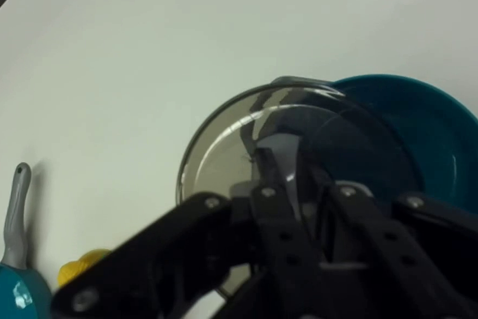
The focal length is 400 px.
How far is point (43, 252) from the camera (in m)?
0.396
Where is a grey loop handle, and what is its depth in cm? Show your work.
Pixel: (15, 236)
Opposite edges: (13, 267), (20, 163)
Size in pixels = √((20 - 13)² + (267 - 163)²) = 104 px
Real size ≈ 10.0 cm
Depth = focal length × real size / size in pixels = 400 × 10.0 / 104 = 38.5 cm
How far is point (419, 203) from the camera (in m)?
0.118
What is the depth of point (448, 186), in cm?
24.8
